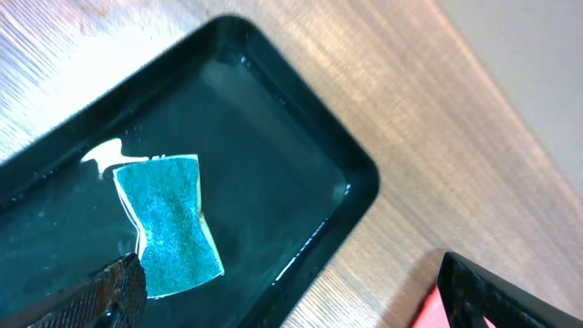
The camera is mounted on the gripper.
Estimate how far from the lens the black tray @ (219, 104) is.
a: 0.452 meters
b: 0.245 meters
b: 0.245 meters
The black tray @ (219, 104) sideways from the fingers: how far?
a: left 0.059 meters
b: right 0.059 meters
a: left 0.059 meters
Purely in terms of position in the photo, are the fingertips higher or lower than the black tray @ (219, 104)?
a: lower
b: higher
a: lower
